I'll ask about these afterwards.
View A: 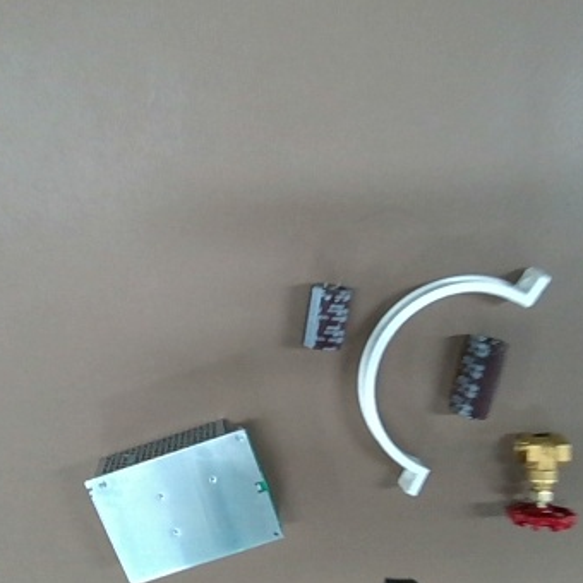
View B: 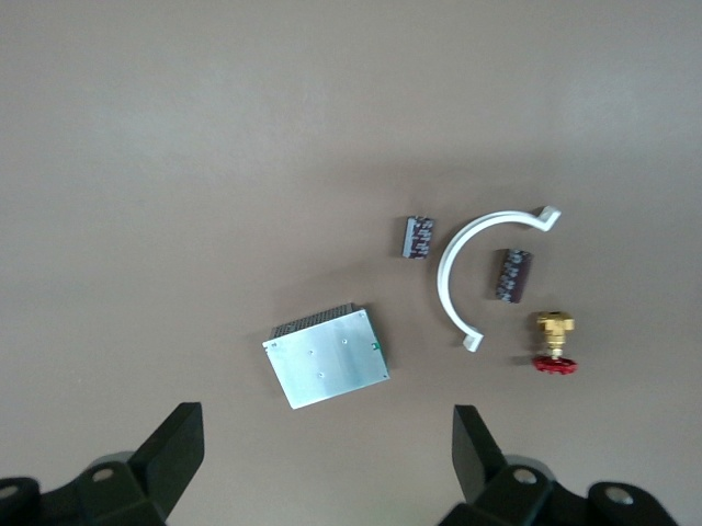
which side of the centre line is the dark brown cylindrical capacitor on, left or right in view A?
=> right
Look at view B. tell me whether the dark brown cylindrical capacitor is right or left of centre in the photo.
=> right
